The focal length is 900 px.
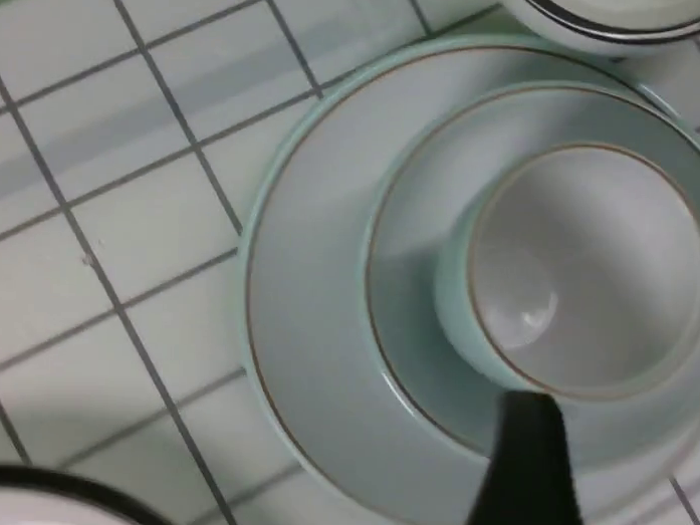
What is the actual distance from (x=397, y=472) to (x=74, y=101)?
0.162 metres

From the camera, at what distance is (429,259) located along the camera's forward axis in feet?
0.918

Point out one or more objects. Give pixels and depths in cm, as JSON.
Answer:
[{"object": "cup", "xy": [591, 265], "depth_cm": 28.9}]

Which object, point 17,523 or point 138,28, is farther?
point 138,28

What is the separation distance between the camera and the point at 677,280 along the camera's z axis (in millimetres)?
284

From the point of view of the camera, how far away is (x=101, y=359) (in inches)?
11.97

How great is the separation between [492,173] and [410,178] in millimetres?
34

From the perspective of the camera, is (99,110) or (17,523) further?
(99,110)

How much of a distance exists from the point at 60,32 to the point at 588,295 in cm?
19.6

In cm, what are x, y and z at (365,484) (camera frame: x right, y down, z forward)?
(0.5, 7.1, 29.2)

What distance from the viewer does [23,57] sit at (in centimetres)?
30.9

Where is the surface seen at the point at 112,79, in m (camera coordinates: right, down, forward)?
(-0.079, -0.062, 0.312)

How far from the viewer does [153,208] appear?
0.310m

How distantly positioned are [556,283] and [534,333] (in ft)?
0.060

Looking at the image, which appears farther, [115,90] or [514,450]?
[115,90]

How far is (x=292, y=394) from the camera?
294 mm

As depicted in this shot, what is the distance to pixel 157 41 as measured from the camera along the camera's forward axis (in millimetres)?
314

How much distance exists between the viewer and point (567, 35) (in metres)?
0.283
